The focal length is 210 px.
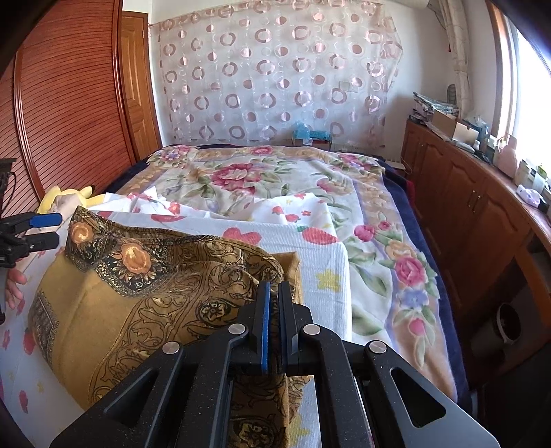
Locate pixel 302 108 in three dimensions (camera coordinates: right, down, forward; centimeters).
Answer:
(23.8, -106.7, 155.2)

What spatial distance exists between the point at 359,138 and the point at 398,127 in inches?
15.37

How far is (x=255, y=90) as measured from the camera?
148.5 centimetres

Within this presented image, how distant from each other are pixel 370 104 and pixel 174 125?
1.82 metres

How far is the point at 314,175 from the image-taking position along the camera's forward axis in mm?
994

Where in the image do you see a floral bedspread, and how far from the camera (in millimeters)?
[258,179], 971 millimeters

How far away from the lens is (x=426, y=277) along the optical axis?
0.50m

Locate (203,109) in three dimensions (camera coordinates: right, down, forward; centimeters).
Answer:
(-64.3, -116.3, 163.7)

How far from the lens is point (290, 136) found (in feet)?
5.68

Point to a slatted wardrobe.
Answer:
(69,103)

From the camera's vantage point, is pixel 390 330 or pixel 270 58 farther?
pixel 270 58

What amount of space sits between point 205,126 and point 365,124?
1.44 metres

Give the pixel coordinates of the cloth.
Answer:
(114,310)

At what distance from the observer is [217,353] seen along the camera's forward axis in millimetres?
64

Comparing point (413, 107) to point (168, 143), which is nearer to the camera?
point (413, 107)

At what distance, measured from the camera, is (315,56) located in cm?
120.6

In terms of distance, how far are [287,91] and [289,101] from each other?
3.63 inches

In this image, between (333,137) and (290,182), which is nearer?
(290,182)

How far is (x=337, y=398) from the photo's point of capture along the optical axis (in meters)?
0.04

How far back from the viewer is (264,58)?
127.9 cm
